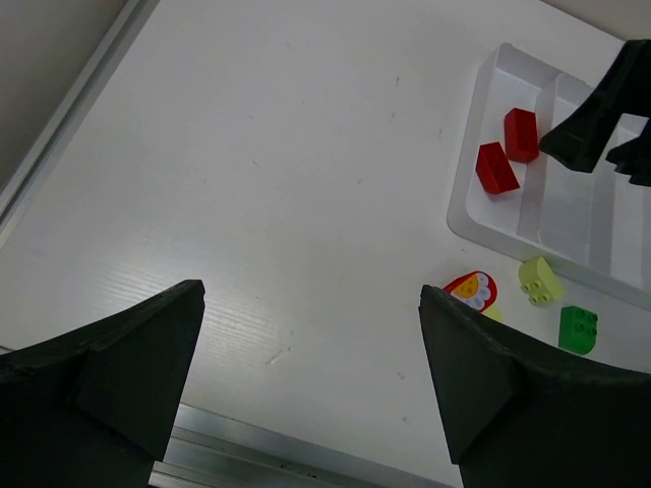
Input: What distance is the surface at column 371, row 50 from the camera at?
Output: The range from the camera to the surface at column 371, row 50 is 51.0 cm.
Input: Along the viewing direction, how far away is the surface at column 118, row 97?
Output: The estimated depth of the surface at column 118, row 97 from the camera is 41.6 cm.
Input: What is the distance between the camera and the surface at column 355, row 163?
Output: The estimated depth of the surface at column 355, row 163 from the camera is 45.7 cm.
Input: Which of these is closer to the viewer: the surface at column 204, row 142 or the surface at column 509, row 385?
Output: Of the surface at column 204, row 142 and the surface at column 509, row 385, the shallower in depth is the surface at column 509, row 385.
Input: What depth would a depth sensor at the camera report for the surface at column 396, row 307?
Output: The camera sees the surface at column 396, row 307 at a depth of 41.9 cm.
